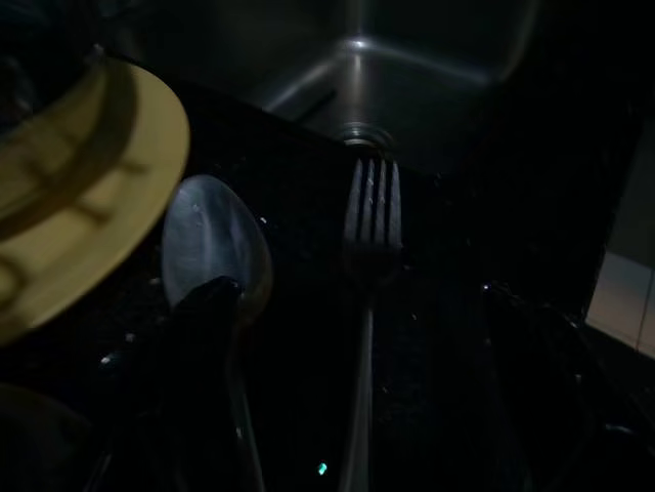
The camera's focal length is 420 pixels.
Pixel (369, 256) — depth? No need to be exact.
6 inches
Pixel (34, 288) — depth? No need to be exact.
6 inches
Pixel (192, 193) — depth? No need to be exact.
6 inches
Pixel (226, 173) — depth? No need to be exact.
8 inches
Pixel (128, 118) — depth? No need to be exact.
8 inches
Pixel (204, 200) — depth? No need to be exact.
6 inches
